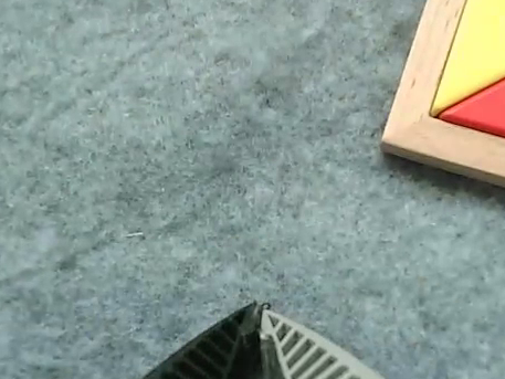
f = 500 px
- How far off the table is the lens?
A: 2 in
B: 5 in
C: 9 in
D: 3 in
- B
